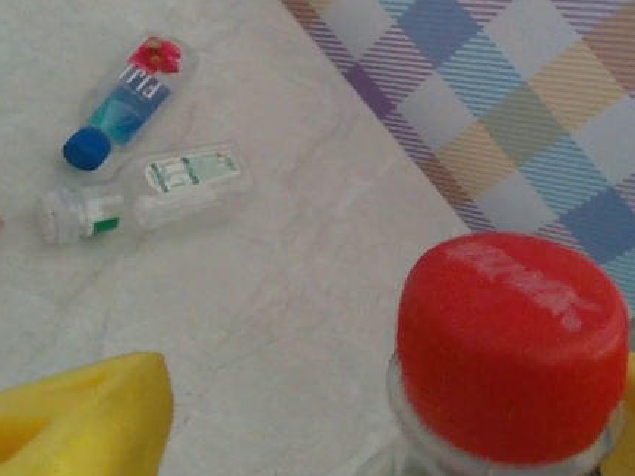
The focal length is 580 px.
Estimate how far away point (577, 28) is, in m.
0.686
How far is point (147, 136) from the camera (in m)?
0.532
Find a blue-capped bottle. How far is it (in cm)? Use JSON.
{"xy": [129, 97], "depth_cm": 48.2}
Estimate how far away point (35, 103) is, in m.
0.478
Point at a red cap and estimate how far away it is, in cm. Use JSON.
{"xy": [514, 339], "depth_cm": 6.7}
